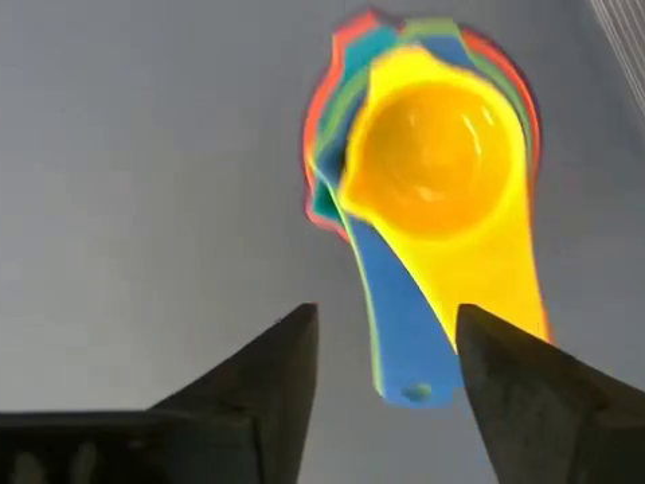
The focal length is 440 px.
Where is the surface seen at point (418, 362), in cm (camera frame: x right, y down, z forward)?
(3.4, 4.2, 15.1)

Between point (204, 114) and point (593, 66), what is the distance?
17.4 cm

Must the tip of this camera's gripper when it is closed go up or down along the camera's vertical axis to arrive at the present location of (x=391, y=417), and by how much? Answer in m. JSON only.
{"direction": "down", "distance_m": 0.077}

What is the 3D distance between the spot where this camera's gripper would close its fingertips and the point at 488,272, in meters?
0.042

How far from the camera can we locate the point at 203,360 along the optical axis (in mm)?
243

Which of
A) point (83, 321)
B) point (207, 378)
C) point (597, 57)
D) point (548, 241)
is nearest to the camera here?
point (207, 378)

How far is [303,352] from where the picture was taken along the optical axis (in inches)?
3.32

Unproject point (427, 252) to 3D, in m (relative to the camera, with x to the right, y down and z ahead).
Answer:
(0.032, 0.003, 0.131)

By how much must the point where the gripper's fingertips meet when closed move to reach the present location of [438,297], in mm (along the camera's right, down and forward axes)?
(19, -3, 25)

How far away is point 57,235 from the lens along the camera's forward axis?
23.4cm

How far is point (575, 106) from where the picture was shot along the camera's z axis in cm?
18.4

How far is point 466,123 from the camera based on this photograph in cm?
12.7

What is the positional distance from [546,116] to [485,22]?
0.159 feet

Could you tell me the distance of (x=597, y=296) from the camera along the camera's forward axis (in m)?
0.205

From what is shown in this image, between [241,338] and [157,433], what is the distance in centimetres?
20.6

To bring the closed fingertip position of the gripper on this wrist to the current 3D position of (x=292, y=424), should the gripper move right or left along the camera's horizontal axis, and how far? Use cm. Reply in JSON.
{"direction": "left", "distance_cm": 2.2}

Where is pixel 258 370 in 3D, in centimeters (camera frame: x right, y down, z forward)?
(-1.0, 2.1, 7.1)

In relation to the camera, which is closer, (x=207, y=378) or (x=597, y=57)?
(x=207, y=378)

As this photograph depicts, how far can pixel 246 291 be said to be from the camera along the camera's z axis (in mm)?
228

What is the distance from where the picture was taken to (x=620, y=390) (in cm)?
6.1

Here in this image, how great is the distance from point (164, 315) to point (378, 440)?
0.449 ft

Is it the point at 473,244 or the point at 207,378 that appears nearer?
the point at 207,378

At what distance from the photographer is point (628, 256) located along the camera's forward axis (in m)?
0.198

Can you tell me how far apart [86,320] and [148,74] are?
136 mm

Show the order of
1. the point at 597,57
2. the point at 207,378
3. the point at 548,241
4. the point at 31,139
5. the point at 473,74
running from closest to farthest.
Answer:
the point at 207,378 → the point at 473,74 → the point at 597,57 → the point at 548,241 → the point at 31,139

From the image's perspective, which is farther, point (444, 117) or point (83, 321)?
point (83, 321)

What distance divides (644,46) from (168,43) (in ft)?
0.678
